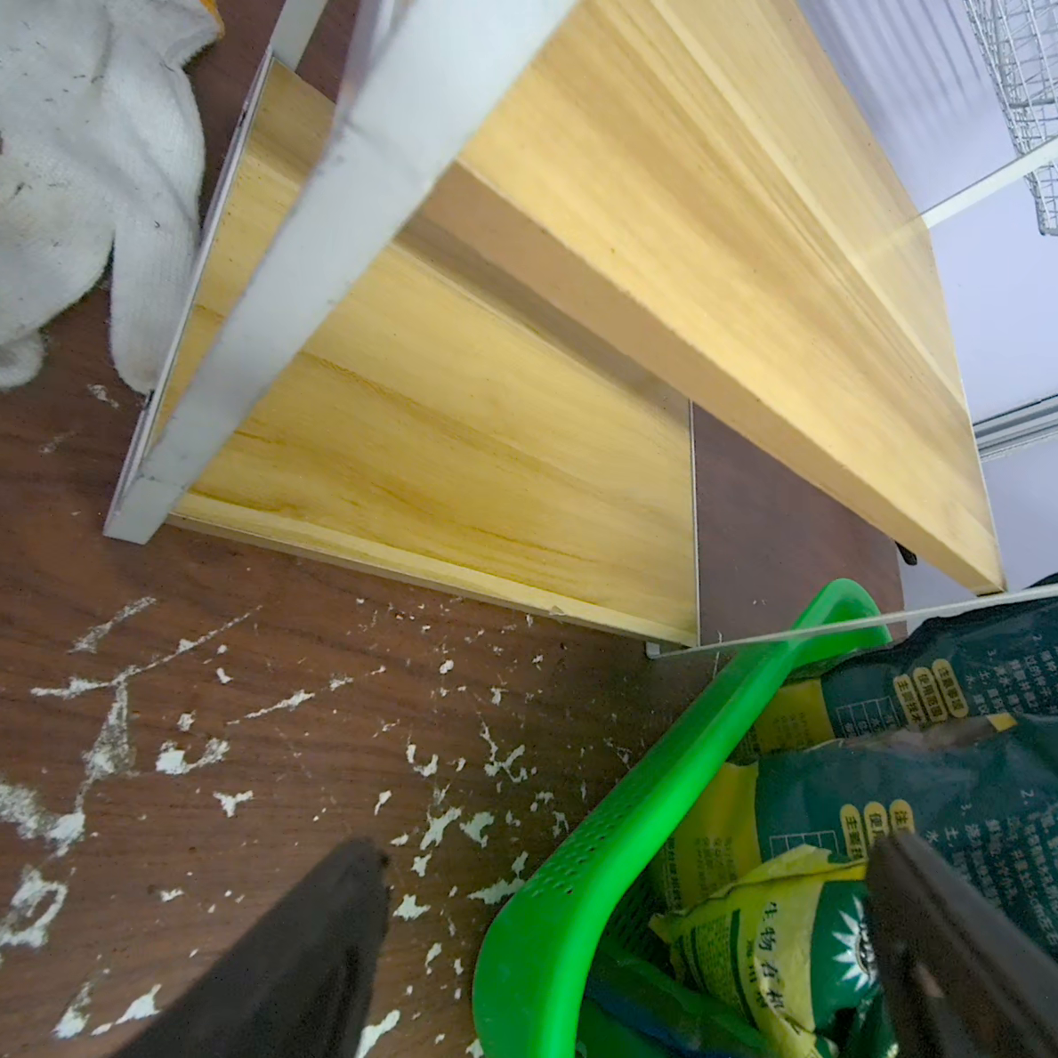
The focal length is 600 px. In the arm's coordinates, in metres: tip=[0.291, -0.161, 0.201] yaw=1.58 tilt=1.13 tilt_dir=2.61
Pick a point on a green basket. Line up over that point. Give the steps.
Green basket: pixel (553, 921)
Going straight down, the gripper lands at: (226, 837)
Error right in the picture: about 0.079 m
Error up in the picture: about -0.024 m
Picture right, in the arm's axes = (cos(yaw), sin(yaw)) = (cos(1.58), sin(1.58)) = (-0.009, 1.000)
Picture up, in the arm's axes = (-sin(yaw), cos(yaw)) = (-1.000, -0.009)
Move = error right * picture right + error up * picture up = 0.079 * (-0.009, 1.000) + (-0.024) * (-1.000, -0.009) = (0.023, 0.079) m
Target = tip + move = (0.291, -0.161) + (0.023, 0.079) = (0.314, -0.082) m
Length of the move = sqrt(0.023^2 + 0.079^2) = 0.082 m
Lined up before the move (within 0.02 m)? 0.082 >= 0.02, so no
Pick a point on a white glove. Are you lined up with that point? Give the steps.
White glove: pixel (20, 117)
Going straight down, the gripper lands at: (226, 837)
Error right in the picture: about -0.118 m
Error up in the picture: about 0.207 m
Picture right, in the arm's axes = (cos(yaw), sin(yaw)) = (cos(1.58), sin(1.58)) = (-0.009, 1.000)
Picture up, in the arm's axes = (-sin(yaw), cos(yaw)) = (-1.000, -0.009)
Move = error right * picture right + error up * picture up = -0.118 * (-0.009, 1.000) + 0.207 * (-1.000, -0.009) = (-0.206, -0.120) m
Target = tip + move = (0.291, -0.161) + (-0.206, -0.120) = (0.085, -0.281) m
Length of the move = sqrt((-0.206)^2 + (-0.120)^2) = 0.238 m
Lined up (within 0.02 m)? 0.238 >= 0.02, so no
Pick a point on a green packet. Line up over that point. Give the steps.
Green packet: pixel (1052, 658)
Going straight down, the gripper lands at: (226, 837)
Error right in the picture: about 0.249 m
Error up in the picture: about 0.066 m
Picture right, in the arm's axes = (cos(yaw), sin(yaw)) = (cos(1.58), sin(1.58)) = (-0.009, 1.000)
Picture up, in the arm's axes = (-sin(yaw), cos(yaw)) = (-1.000, -0.009)
Move = error right * picture right + error up * picture up = 0.249 * (-0.009, 1.000) + 0.066 * (-1.000, -0.009) = (-0.068, 0.248) m
Target = tip + move = (0.291, -0.161) + (-0.068, 0.248) = (0.223, 0.087) m
Length of the move = sqrt((-0.068)^2 + 0.248^2) = 0.257 m
Lined up before the move (within 0.02 m)? 0.257 >= 0.02, so no
